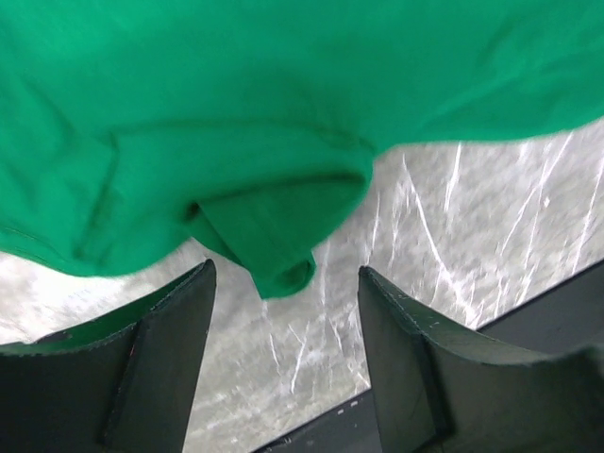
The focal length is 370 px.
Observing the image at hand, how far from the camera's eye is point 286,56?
17.3 cm

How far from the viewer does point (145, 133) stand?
0.540 ft

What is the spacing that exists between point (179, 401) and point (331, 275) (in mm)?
130

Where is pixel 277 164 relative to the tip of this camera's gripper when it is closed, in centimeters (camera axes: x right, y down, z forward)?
(-0.5, -4.9, 2.9)

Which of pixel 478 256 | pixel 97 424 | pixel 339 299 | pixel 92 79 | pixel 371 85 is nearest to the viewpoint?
pixel 97 424

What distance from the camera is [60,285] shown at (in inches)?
7.11

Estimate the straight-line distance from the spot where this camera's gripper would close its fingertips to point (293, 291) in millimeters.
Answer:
59

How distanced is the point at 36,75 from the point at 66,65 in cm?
1.3

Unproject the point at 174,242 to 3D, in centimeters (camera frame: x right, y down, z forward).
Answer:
(-6.4, 0.7, 18.7)

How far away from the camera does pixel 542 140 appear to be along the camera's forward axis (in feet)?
0.783

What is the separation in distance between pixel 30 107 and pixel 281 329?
0.168 metres

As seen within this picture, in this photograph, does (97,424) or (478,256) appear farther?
(478,256)

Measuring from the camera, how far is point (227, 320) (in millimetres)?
213

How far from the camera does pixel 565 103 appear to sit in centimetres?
22.6

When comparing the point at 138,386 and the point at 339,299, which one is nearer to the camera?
the point at 138,386

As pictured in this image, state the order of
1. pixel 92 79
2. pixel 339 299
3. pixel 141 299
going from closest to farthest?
pixel 141 299
pixel 92 79
pixel 339 299

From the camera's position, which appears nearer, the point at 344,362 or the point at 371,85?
the point at 371,85

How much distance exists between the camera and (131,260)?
182 mm

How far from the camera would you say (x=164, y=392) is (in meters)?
0.096

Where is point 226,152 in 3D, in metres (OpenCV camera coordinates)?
(-0.035, -0.036, 0.174)

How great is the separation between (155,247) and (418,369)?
0.488 feet

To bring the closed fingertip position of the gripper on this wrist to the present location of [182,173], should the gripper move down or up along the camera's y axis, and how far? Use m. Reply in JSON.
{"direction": "up", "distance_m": 0.043}

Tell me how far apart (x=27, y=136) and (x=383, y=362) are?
16.7 centimetres

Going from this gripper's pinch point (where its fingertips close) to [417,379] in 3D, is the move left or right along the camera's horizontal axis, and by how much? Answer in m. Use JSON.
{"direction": "right", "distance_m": 0.029}

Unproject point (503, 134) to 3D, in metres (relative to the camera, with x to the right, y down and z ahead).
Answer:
(0.124, -0.058, 0.224)

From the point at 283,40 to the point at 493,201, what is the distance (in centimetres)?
16.8

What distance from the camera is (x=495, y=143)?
0.752ft
